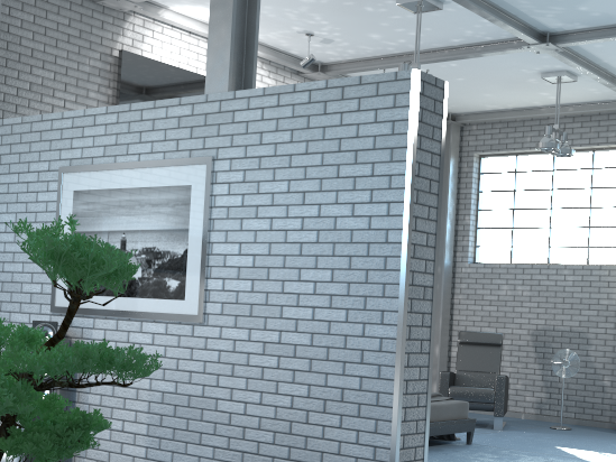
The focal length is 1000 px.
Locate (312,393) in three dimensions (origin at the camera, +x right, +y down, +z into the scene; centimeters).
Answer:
(2, 90, 547)

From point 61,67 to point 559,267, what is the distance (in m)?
6.62

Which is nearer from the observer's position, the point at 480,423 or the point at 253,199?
the point at 253,199

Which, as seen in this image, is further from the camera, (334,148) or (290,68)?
(290,68)

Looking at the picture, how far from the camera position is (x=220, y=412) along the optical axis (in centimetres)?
591

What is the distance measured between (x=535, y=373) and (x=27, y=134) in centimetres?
753

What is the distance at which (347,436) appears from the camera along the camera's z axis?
17.3 feet

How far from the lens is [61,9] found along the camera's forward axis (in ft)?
29.6

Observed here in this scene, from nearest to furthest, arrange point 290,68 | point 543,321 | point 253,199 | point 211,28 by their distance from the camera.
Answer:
point 253,199, point 211,28, point 290,68, point 543,321

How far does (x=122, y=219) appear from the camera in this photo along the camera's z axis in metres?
6.61

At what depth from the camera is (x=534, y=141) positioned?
12882mm

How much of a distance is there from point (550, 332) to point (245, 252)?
747cm

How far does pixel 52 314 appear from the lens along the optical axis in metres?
7.02

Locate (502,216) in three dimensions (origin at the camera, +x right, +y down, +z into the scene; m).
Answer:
(2.61, -0.19, 13.30)

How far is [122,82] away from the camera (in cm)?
934

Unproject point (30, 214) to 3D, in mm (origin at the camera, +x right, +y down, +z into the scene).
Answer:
(-1963, -107, 7282)

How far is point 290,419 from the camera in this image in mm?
5554

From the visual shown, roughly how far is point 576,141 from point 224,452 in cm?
808

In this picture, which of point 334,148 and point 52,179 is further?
point 52,179

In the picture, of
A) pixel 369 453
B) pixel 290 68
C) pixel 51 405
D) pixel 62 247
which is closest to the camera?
pixel 62 247

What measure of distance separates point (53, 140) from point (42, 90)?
1835 mm

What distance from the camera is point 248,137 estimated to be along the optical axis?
5.98m

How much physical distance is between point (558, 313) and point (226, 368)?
7.45m
